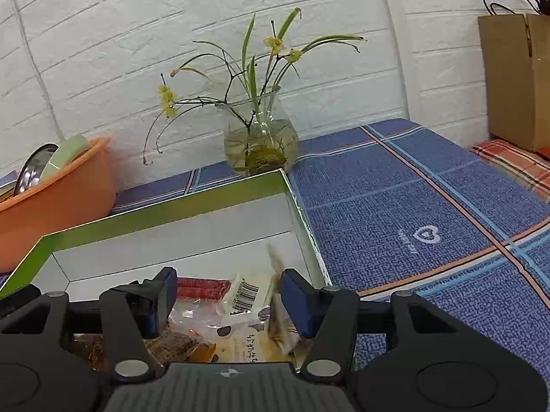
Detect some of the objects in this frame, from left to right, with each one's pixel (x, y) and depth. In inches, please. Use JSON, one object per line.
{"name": "metal bowl", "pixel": [30, 175], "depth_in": 15.3}
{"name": "yellow flower", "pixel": [167, 97], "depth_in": 18.6}
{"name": "glass vase", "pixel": [259, 137], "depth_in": 17.8}
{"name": "yellow flower", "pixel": [276, 44], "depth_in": 15.4}

